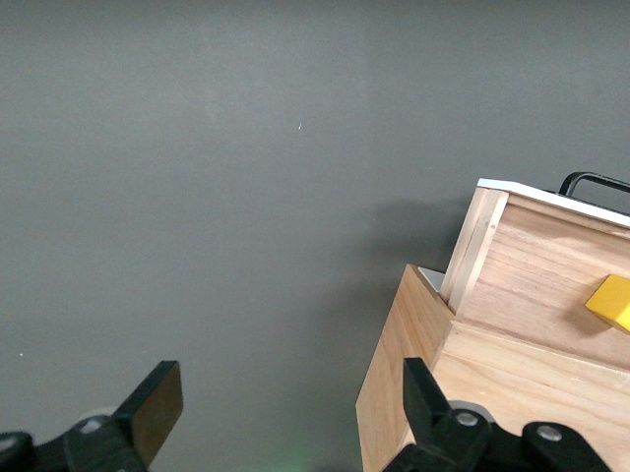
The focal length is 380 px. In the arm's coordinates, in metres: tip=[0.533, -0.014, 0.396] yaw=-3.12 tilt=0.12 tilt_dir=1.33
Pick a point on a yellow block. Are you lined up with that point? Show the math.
Yellow block: pixel (608, 302)
Going straight down, the gripper lands at: (319, 226)
Offset right in the image ≈ 0.322 m
Offset up in the image ≈ -0.062 m
Image right, in the arm's axes = (cos(yaw), sin(yaw)) = (cos(-3.12), sin(-3.12)) = (-1.000, -0.022)
Image up, in the arm's axes = (-sin(yaw), cos(yaw)) = (0.022, -1.000)
Move = offset right · image right + offset up · image up = 0.322 · (-1.000, -0.022) + (-0.062) · (0.022, -1.000) = (-0.323, 0.055) m
New position = tip + move = (0.533, -0.014) + (-0.323, 0.055) = (0.210, 0.041) m
Distance to move = √((-0.323)² + 0.055²) = 0.328 m
Lined up (within 0.02 m)? 0.328 ≥ 0.02, so no
